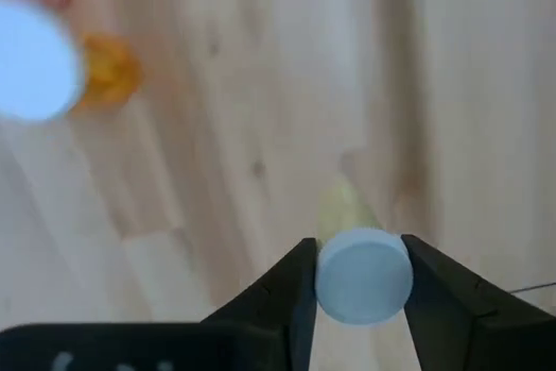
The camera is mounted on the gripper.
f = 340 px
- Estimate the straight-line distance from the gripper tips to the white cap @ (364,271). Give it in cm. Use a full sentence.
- The Euclidean distance from the gripper fingertips to the white cap @ (364,271) is 2.4 cm.
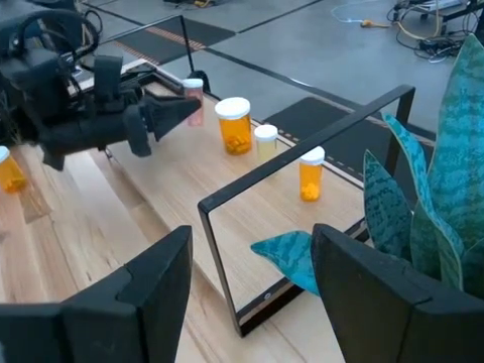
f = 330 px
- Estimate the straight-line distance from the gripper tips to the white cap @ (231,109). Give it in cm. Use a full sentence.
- The Euclidean distance from the gripper fingertips to the white cap @ (231,109) is 32.0 cm.
